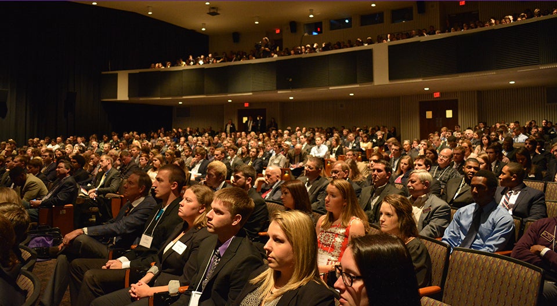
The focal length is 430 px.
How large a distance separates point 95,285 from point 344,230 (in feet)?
5.80

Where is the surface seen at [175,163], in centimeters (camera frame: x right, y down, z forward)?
(-159, 16, 661)

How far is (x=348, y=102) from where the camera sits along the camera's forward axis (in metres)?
17.0

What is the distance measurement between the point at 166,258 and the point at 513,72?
9.95 metres

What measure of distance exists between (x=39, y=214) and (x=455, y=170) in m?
5.52

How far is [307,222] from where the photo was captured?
188cm

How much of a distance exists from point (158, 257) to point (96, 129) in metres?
15.5

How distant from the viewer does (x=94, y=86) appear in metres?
17.0

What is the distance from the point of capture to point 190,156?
33.9 ft

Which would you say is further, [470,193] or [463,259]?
[470,193]

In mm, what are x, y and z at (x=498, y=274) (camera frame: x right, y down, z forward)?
(1134, 631, 2211)

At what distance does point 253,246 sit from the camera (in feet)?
7.98

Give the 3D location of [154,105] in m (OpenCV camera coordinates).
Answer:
(-5.65, -2.14, 19.42)

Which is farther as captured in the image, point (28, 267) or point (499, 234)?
point (499, 234)

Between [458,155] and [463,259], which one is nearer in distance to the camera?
[463,259]

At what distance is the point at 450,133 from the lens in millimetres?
11562

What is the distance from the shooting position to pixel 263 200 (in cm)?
403

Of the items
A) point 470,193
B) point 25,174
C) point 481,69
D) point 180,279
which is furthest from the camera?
point 481,69

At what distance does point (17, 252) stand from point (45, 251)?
4.92 ft

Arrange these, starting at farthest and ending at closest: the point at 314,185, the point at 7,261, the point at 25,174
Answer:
1. the point at 25,174
2. the point at 314,185
3. the point at 7,261

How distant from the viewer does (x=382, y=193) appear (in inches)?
170

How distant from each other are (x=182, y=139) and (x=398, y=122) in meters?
7.93

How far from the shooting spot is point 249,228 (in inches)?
153
